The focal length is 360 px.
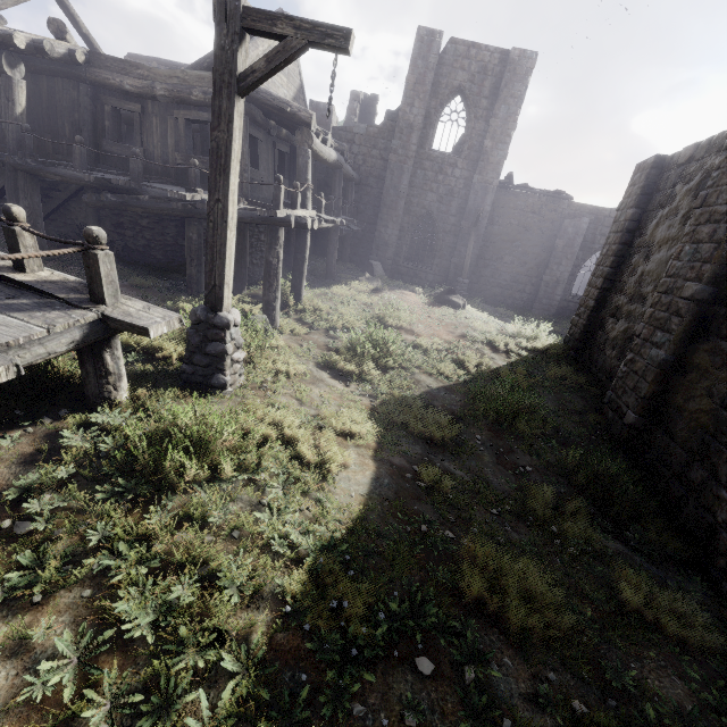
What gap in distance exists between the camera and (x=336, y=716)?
2.18 metres

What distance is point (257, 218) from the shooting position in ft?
29.1

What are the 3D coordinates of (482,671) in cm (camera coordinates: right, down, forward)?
(87, 226, 266)

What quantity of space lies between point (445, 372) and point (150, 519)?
24.1ft

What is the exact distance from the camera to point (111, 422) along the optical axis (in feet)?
13.2

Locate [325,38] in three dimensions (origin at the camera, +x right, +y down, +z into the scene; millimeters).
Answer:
(-421, -3602, 4023)

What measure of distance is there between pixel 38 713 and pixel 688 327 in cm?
936

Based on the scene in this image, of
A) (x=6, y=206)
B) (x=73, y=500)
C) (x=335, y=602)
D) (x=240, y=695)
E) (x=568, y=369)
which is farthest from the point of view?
(x=568, y=369)

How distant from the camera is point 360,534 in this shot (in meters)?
3.52

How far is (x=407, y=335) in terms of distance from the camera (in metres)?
11.4

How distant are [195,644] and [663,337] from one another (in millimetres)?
8649

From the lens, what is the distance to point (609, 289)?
10.9 m

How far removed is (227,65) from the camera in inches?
164

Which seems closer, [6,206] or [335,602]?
[335,602]

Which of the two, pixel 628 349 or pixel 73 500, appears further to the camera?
pixel 628 349

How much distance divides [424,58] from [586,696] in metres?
23.4

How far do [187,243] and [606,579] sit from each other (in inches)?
417

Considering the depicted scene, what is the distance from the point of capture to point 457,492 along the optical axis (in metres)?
4.86

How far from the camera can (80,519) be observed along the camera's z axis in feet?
9.59

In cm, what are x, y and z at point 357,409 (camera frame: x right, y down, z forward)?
(-11, 77, 611)

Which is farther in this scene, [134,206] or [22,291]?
[134,206]

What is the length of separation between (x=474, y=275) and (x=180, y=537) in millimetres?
21290

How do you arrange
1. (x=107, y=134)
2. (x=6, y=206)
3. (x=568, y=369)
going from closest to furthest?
(x=6, y=206) < (x=568, y=369) < (x=107, y=134)
